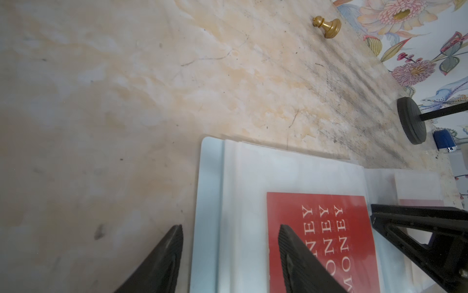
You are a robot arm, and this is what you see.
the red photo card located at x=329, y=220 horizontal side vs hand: Right.
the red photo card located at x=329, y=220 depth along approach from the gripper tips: 4.2 centimeters.
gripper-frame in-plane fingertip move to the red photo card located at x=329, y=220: 8.9 centimeters right, 3.9 centimeters down.
